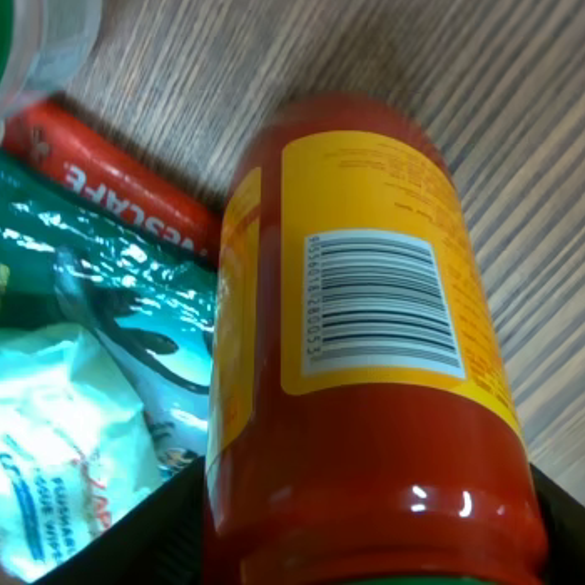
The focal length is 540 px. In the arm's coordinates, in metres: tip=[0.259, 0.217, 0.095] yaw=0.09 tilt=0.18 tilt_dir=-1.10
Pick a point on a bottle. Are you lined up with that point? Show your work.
Bottle: pixel (370, 475)
Spot straight below the gripper: (343, 206)
Gap right in the picture ≈ 0.000 m
Gap up in the picture ≈ 0.028 m (measured parallel to the ground, though from here the point appears below the landing spot)
Picture right, in the arm's axes = (cos(yaw), sin(yaw)) = (cos(0.09), sin(0.09)) = (0.996, 0.090)
Picture up, in the arm's axes = (-sin(yaw), cos(yaw)) = (-0.090, 0.996)
Move = gap right · picture right + gap up · picture up = 0.000 · (0.996, 0.090) + 0.028 · (-0.090, 0.996) = (-0.003, 0.028) m
Goal = tip + move = (0.259, 0.217) + (-0.003, 0.028) = (0.256, 0.245) m
Length of the move = √((-0.003)² + 0.028²) = 0.028 m
Lined up (within 0.02 m)? 0.028 ≥ 0.02, so no
